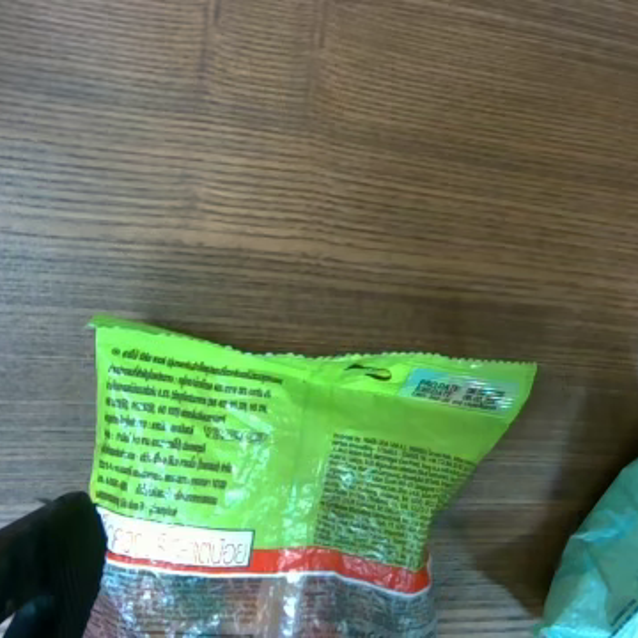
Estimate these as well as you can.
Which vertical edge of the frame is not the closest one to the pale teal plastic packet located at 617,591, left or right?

left

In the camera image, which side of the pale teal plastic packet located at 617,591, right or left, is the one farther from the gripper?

right

